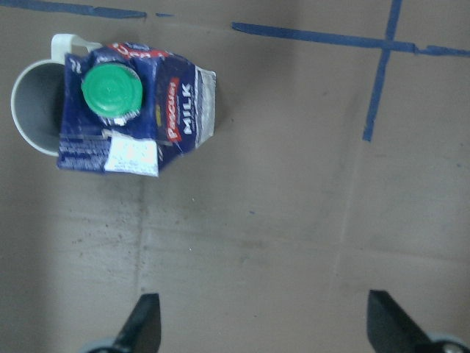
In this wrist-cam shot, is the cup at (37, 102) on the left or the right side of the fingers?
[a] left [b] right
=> a
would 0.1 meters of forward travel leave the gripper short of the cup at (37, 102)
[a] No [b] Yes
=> b
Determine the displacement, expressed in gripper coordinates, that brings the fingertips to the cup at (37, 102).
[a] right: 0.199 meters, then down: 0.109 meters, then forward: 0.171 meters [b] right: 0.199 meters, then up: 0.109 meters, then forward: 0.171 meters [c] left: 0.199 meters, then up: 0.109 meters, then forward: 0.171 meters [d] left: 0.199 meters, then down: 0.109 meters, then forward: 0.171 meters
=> c
